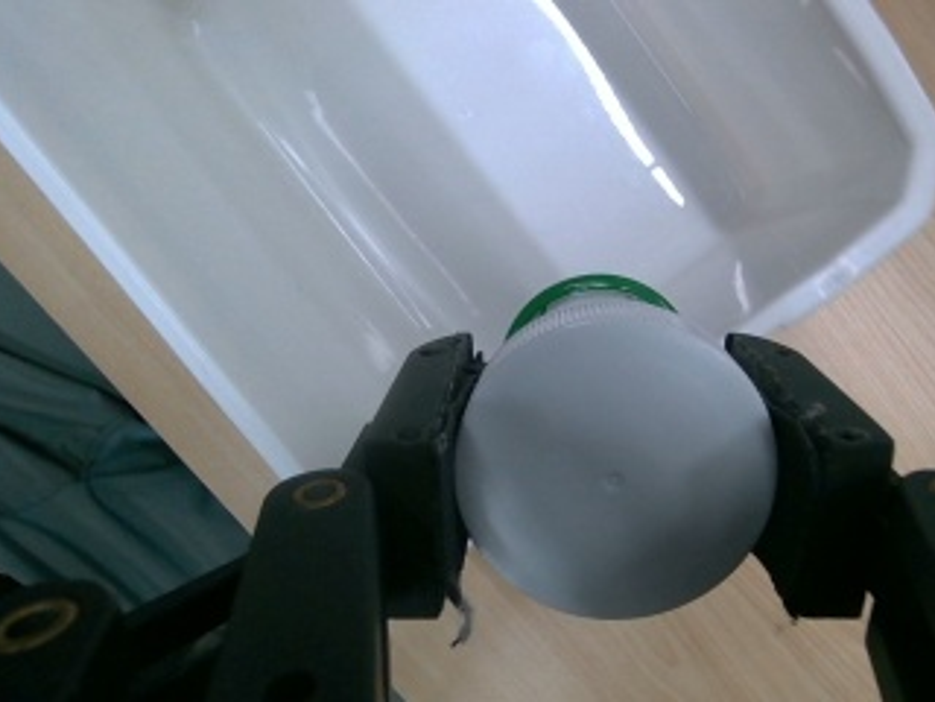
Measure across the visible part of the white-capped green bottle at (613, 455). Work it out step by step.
True size ~ 4.0 cm
Endpoints: (509, 579), (711, 341)
Apparent size = sqrt((711 - 509)**2 + (579 - 341)**2) = 312 px
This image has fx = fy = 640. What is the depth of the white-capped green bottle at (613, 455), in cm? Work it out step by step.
Depth = focal length * true size / apparent size = 640 * 4.0 / 312 = 8.2 cm
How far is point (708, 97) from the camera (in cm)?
25.6
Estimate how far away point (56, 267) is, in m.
0.295
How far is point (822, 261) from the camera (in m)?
0.152
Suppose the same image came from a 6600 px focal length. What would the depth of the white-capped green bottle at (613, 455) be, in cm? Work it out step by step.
Depth = focal length * true size / apparent size = 6600 * 4.0 / 312 = 84.6 cm
